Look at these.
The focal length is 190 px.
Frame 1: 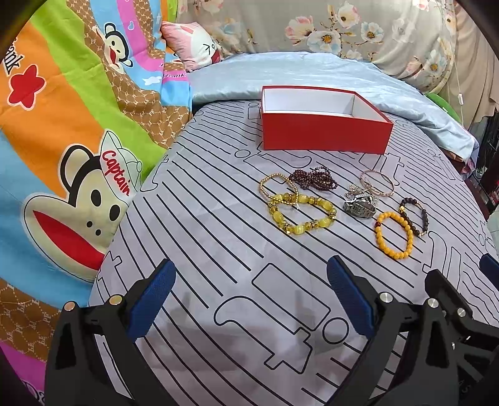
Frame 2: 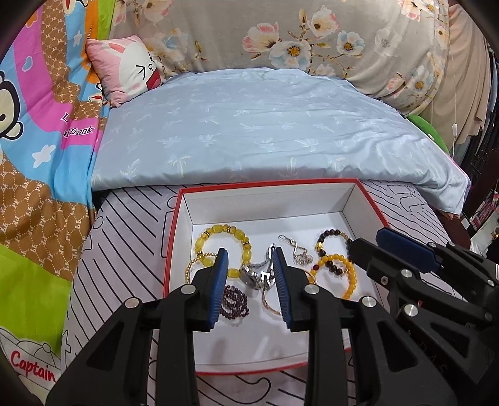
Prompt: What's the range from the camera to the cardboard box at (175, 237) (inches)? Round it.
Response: 7 inches

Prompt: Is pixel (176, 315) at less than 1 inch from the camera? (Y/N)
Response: N

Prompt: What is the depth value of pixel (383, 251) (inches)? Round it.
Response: 4 inches

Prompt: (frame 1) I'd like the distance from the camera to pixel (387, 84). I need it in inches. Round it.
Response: 25 inches

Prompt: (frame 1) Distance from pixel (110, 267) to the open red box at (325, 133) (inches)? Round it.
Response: 14 inches

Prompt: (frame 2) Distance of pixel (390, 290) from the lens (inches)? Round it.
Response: 3 inches

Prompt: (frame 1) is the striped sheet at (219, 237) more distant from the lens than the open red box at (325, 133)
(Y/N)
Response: N

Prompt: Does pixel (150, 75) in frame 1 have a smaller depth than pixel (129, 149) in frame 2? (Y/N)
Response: N

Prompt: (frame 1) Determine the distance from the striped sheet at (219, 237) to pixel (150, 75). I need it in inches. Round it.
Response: 22 inches

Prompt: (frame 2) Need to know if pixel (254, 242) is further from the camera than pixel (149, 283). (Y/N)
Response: Y

